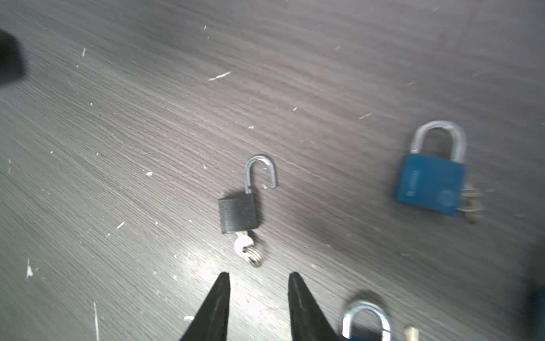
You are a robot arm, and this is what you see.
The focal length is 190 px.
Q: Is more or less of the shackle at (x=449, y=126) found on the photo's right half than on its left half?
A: More.
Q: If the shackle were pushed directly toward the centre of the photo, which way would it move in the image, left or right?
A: Left.
